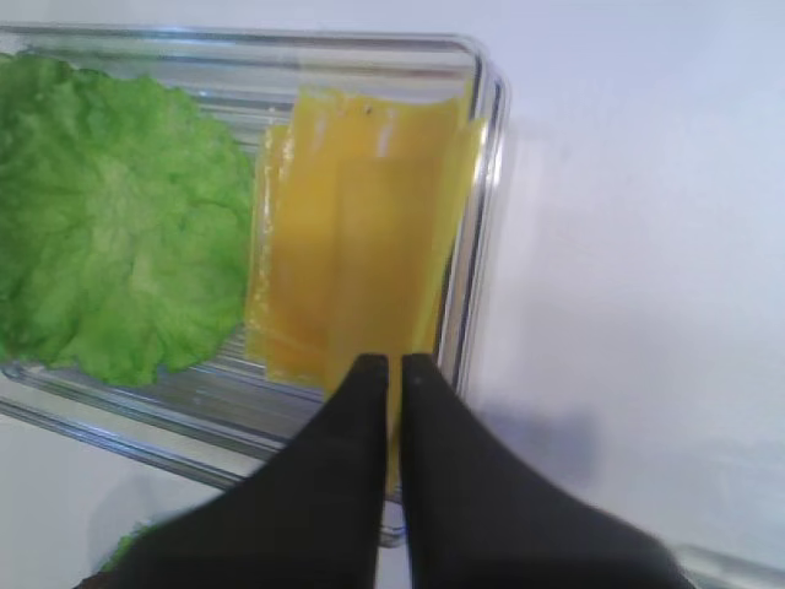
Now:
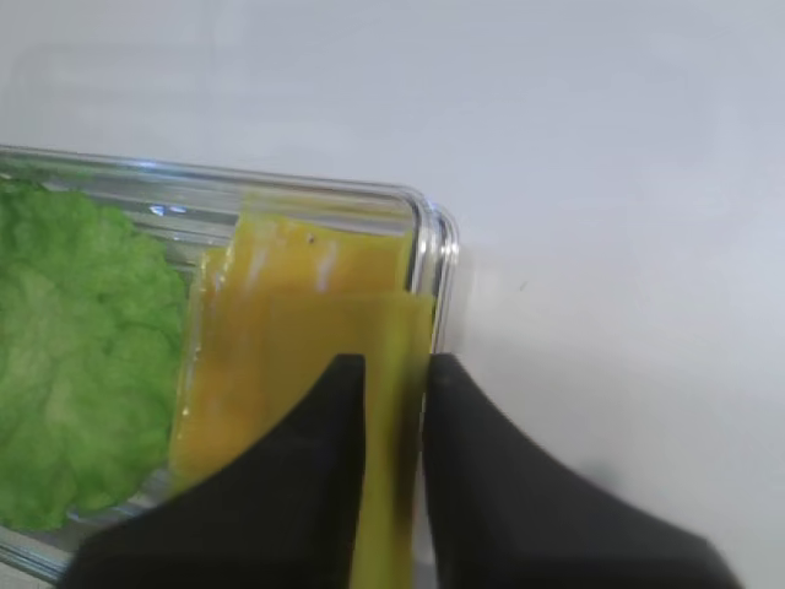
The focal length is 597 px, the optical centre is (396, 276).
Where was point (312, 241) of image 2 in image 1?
[369, 111]
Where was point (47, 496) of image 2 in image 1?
[137, 356]
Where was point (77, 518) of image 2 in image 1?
[166, 376]
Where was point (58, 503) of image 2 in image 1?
[148, 362]
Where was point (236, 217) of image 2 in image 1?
[292, 99]
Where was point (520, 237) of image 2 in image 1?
[565, 108]
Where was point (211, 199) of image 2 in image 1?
[268, 82]
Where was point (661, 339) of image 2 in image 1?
[698, 198]
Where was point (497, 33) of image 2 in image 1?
out of view
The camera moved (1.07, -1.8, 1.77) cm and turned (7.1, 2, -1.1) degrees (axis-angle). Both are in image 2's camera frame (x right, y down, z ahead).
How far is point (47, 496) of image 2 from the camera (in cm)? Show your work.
In image 1: (137, 356)
Lens distortion: small
With the camera's turn undone = (137, 356) rotated by (-7.1, -2, 1.1) degrees = (103, 429)
Shift in y = 429 - 496 = -67 px
Pixels from centre = 429 - 276 = 153 px
Depth = (focal length · move down - pixels from centre · move ahead) / shift = (597 · (-1.8) - 153 · 1.77) / (-67) = (-1074.6 - 270.81) / (-67) = -1345.41 / (-67) = 20.1 cm
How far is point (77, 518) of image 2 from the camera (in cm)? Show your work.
In image 1: (166, 376)
Lens distortion: small
With the camera's turn undone = (166, 376) rotated by (-7.1, -2, 1.1) degrees = (132, 451)
Shift in y = 451 - 518 = -67 px
Pixels from centre = 451 - 276 = 175 px
Depth = (focal length · move down - pixels from centre · move ahead) / shift = (597 · (-1.8) - 175 · 1.77) / (-67) = (-1074.6 - 309.75) / (-67) = -1384.35 / (-67) = 20.7 cm
